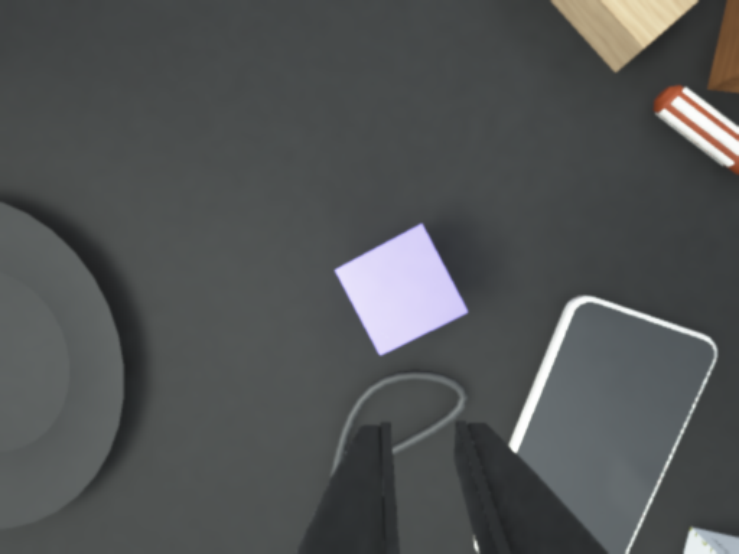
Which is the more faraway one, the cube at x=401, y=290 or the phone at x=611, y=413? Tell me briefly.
The more distant is the phone.
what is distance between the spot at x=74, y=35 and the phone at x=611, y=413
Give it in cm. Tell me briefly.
My estimate is 36.6 cm.
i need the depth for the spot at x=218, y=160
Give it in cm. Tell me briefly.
Approximately 21.9 cm.
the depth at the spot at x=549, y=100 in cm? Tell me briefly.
Looks like 19.7 cm.
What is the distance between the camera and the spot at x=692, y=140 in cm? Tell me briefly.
18.9 cm or so.
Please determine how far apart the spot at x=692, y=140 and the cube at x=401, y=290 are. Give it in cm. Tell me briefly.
Somewhere around 16.4 cm.
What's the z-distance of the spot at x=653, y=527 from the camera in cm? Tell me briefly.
It's roughly 20.7 cm from the lens.
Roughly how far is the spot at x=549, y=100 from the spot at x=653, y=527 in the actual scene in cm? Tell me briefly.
~23.6 cm
